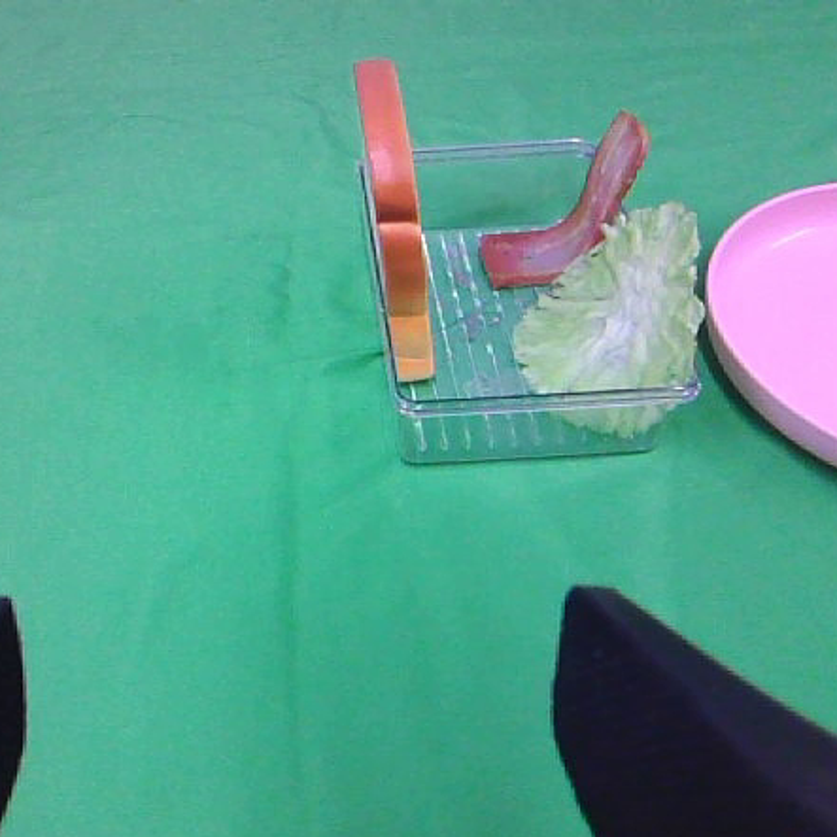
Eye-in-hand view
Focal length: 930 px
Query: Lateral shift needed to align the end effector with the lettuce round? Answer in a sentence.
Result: Centering the tool tip on the lettuce round calls for a sideways translation of 17.2 cm to the right.
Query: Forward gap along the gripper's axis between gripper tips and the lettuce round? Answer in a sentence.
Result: Ignoring sideways offset, the lettuce round is ahead of the fingertips along the approach axis by 35.1 cm.
